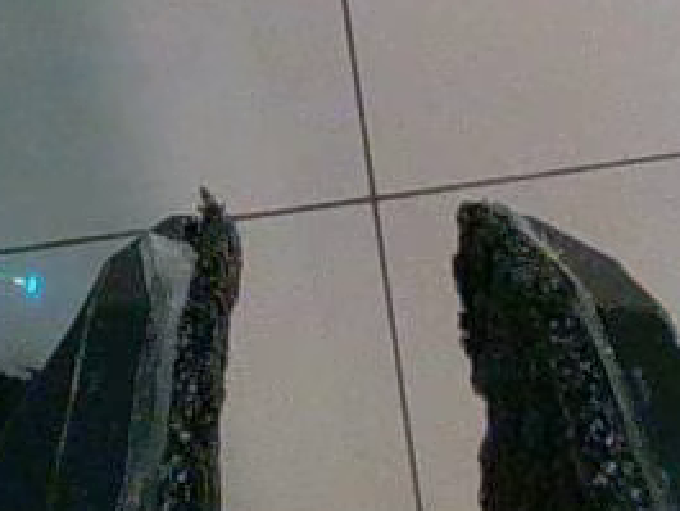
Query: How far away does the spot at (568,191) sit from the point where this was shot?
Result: Maybe 73.3 cm.
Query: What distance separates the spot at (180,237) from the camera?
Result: The depth is 10.0 cm.
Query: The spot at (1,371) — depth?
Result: Somewhere near 65.6 cm.
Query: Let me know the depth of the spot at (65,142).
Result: I'd say 66.9 cm.
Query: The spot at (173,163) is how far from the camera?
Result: Looks like 68.0 cm.
